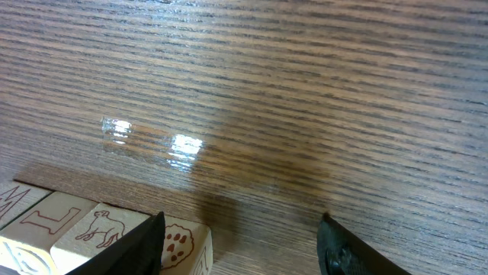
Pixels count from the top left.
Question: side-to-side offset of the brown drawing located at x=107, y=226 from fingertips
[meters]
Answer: Left by 0.061 meters.

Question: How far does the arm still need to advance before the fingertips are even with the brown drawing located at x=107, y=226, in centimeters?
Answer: 1.2 centimeters.

